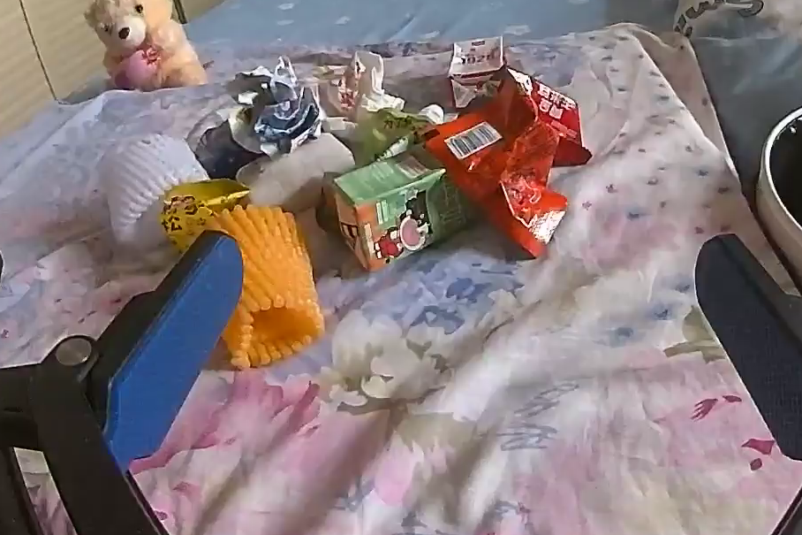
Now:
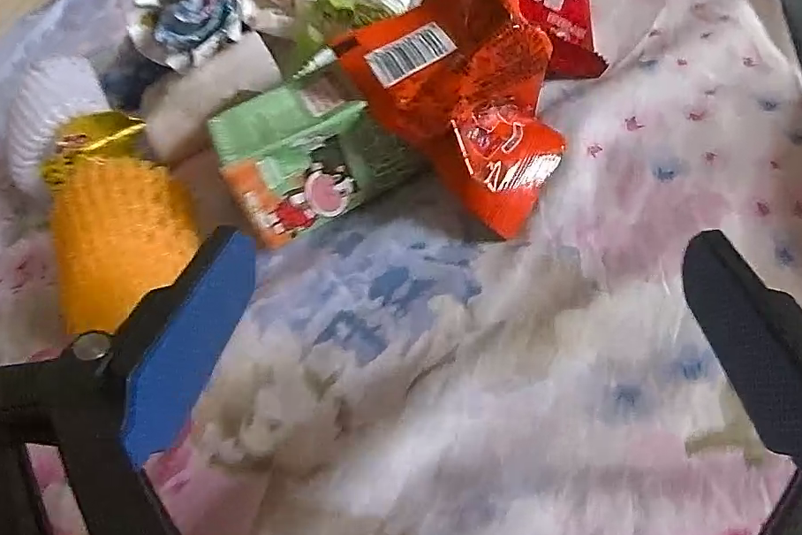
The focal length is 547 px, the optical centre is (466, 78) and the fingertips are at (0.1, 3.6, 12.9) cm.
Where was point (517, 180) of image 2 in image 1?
[540, 222]
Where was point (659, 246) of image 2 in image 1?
[633, 254]
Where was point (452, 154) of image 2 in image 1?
[500, 204]
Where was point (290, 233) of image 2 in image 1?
[385, 260]
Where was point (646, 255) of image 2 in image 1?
[626, 259]
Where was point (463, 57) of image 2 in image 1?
[507, 142]
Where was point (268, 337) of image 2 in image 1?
[375, 325]
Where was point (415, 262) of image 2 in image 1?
[475, 274]
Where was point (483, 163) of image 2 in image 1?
[519, 209]
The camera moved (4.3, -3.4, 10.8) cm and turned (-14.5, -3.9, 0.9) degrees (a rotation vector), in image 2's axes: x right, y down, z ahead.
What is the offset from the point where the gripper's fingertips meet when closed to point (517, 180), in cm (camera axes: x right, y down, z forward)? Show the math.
Same point in image 1: (540, 222)
Lens distortion: small
With the camera's turn undone = (540, 222) rotated by (14.5, 3.9, -0.9) degrees = (577, 80)
Shift in y = 80 - 180 = -100 px
Pixels from centre = 80 - 78 = 2 px
Depth = (focal length * move down - pixels from centre * move ahead) / shift = (547 * (-3.4) - 2 * 10.8) / (-100) = (-1859.8 - 21.6) / (-100) = -1881.4 / (-100) = 18.8 cm
Right of the camera = (x - centre x) * depth / focal length = (517 - 466) * 18.8 / 547 = 1.8 cm
Down from the camera = (y - centre y) * depth / focal length = (180 - 78) * 18.8 / 547 = 3.5 cm
From the fingertips = (right, down, depth) - fingertips = (1.8, 3.5, 18.8) - (0.1, 3.6, 12.9) = (1.7, -0.1, 5.9) cm
Between the fingers? no
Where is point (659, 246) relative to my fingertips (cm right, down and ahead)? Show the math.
Same point in image 1: (633, 254)
Lens distortion: significant, but it mostly cancels in the depth
With the camera's turn undone = (633, 254) rotated by (14.5, 3.9, -0.9) degrees = (668, 109)
Shift in y = 109 - 246 = -137 px
Pixels from centre = 109 - 78 = 31 px
Depth = (focal length * move down - pixels from centre * move ahead) / shift = (547 * (-3.4) - 31 * 10.8) / (-137) = (-1859.8 - 334.8) / (-137) = -2194.6 / (-137) = 16.0 cm
Right of the camera ~ 6.2 cm
Down from the camera ~ 5.4 cm
From the fingertips = (right, down, depth) - fingertips = (6.2, 5.4, 16.0) - (0.1, 3.6, 12.9) = (6.1, 1.8, 3.1) cm
Between the fingers? no
